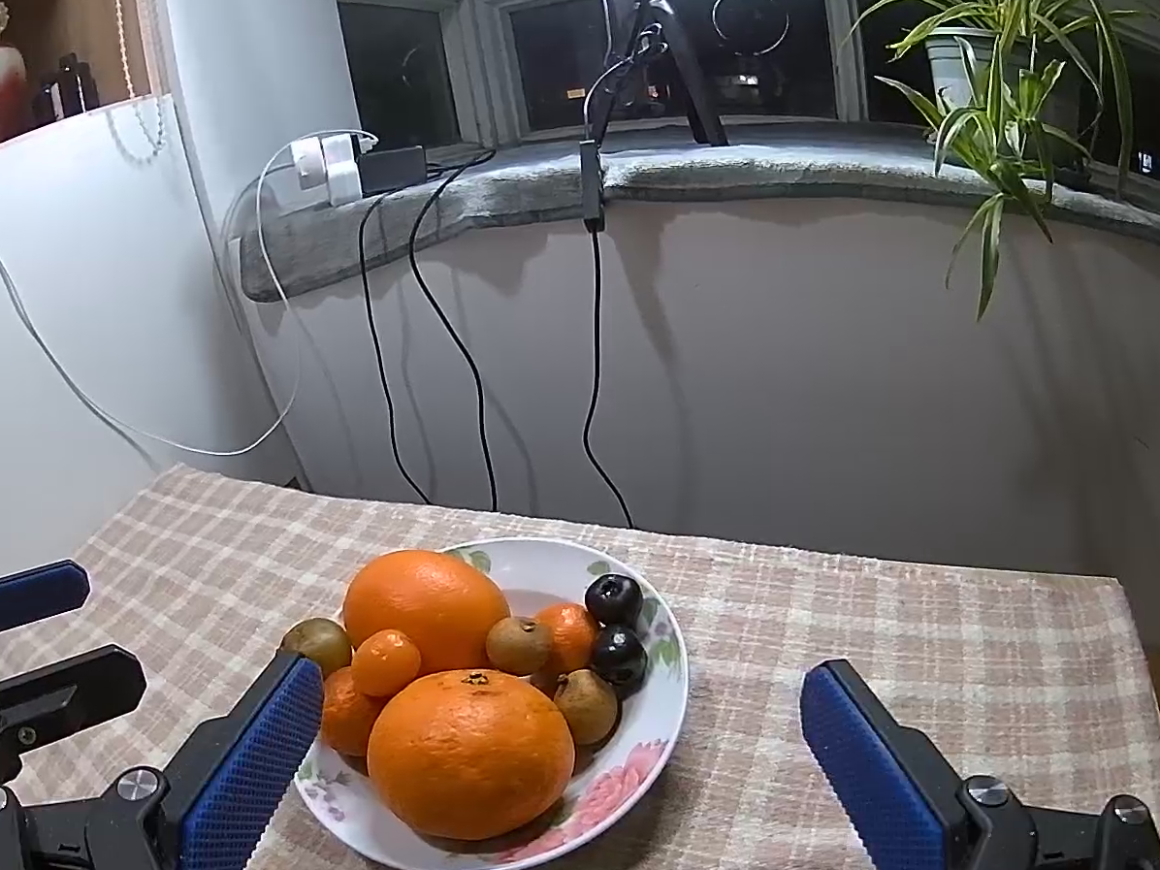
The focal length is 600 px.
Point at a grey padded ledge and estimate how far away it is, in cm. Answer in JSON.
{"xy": [534, 180], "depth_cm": 41.3}
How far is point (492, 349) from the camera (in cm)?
52.9
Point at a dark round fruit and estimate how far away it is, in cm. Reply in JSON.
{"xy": [621, 658], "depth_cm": 23.3}
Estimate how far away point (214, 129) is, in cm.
50.8
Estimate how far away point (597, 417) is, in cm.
53.3
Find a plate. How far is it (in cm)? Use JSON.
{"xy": [534, 569], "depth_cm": 30.4}
